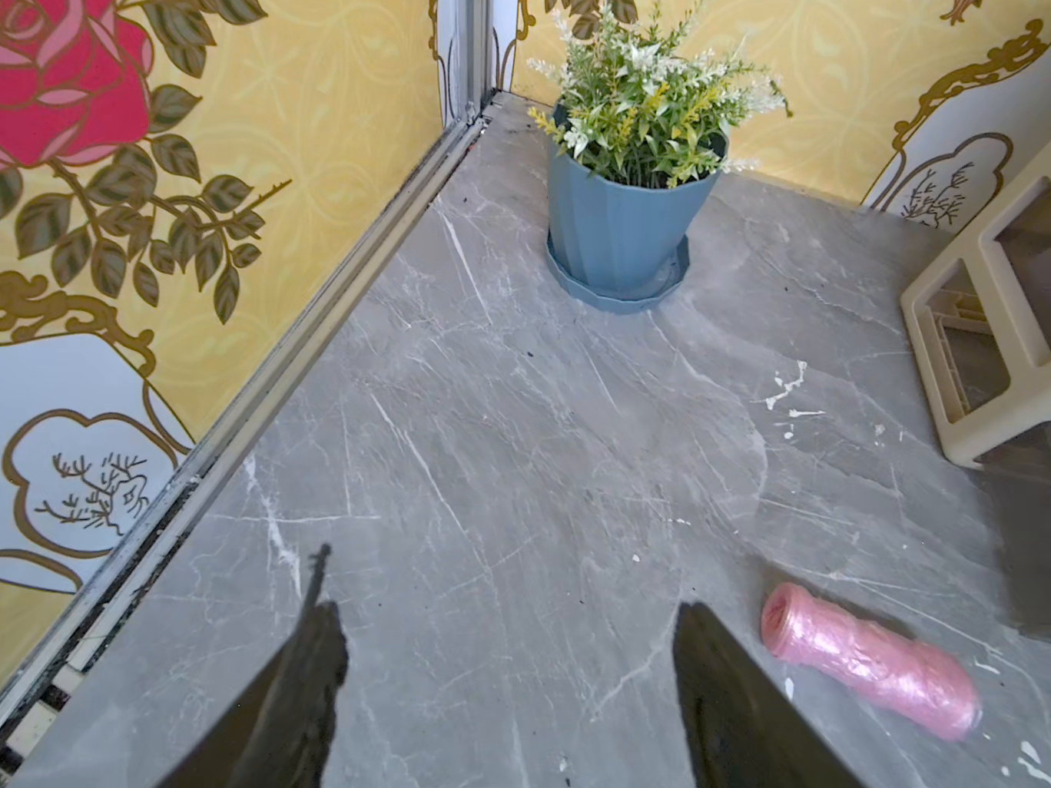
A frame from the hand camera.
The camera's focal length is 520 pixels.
Looking at the picture, what's the actual width of the pink roll at (905, 674)?
A) 37 millimetres
B) 73 millimetres
Answer: A) 37 millimetres
Can you tell how far the pink roll at (905, 674) is from the camera?
A) 914 millimetres
B) 282 millimetres
C) 508 millimetres
D) 157 millimetres
Answer: B) 282 millimetres
What's the spatial distance between the pink roll at (905, 674) and the potted plant at (648, 108)?
A) 337 millimetres
B) 155 millimetres
C) 734 millimetres
D) 1598 millimetres
Answer: A) 337 millimetres
